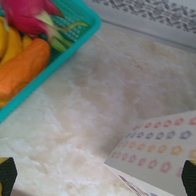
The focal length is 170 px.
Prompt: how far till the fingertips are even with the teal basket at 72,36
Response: about 0.400 m

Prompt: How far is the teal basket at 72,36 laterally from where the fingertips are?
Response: 0.068 m to the left

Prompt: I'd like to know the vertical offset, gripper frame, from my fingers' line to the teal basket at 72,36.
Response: 0.038 m up

